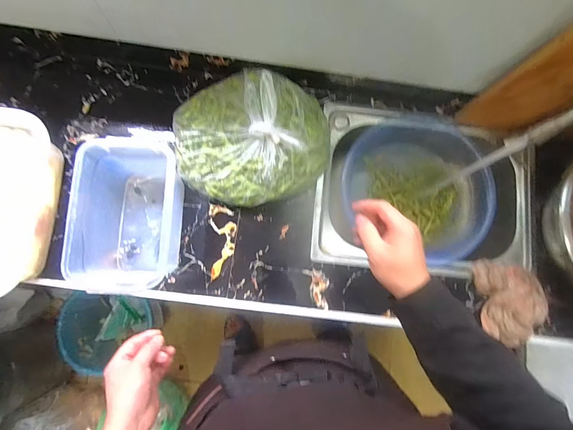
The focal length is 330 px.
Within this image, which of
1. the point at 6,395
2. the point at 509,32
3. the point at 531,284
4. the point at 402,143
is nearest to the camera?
the point at 509,32

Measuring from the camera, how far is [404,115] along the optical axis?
712mm

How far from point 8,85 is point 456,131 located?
34.96 inches

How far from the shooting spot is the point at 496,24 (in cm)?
46.7

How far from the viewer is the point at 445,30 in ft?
1.62

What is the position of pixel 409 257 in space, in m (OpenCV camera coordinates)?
(0.142, 0.049, 0.383)

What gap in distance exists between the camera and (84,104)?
0.65 m

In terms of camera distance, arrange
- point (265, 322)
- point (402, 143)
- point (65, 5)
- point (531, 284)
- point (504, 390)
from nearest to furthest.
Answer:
1. point (504, 390)
2. point (65, 5)
3. point (531, 284)
4. point (402, 143)
5. point (265, 322)

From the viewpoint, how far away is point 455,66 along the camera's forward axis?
1.864ft

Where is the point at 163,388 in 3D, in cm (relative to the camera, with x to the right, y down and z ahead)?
(-42.6, 60.2, 115.8)

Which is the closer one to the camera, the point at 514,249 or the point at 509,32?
the point at 509,32

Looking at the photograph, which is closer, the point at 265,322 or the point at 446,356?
the point at 446,356

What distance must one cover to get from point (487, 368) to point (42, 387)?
52.75 inches

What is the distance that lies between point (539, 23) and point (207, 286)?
0.67 m

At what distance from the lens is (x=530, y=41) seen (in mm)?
477

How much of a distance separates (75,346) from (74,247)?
76.6 cm

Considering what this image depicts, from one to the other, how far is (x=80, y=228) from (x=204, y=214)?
8.68 inches

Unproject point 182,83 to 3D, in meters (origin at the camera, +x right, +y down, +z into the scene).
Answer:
(-0.213, -0.269, 0.680)

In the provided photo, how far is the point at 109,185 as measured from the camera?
23.59 inches

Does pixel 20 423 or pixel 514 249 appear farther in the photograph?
pixel 20 423

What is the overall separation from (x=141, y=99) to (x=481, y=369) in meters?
0.71

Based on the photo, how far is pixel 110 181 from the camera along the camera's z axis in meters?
0.60

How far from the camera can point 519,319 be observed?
0.62 m
